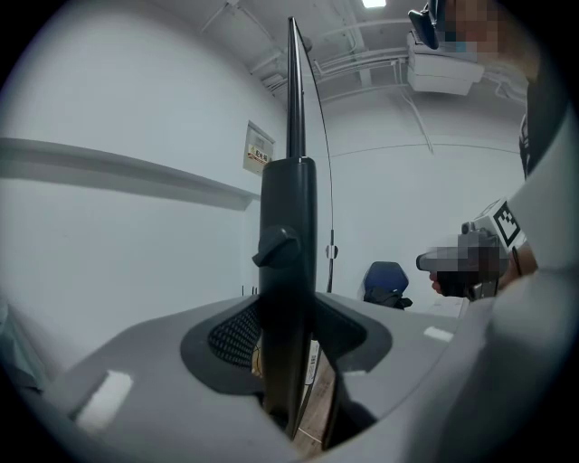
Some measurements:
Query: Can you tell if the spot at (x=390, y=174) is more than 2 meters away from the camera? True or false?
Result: False.
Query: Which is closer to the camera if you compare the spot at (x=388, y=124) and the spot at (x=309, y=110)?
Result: The spot at (x=388, y=124).
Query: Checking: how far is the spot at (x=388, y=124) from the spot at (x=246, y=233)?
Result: ~2.17 meters.
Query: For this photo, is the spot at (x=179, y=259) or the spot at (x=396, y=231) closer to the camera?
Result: The spot at (x=179, y=259).
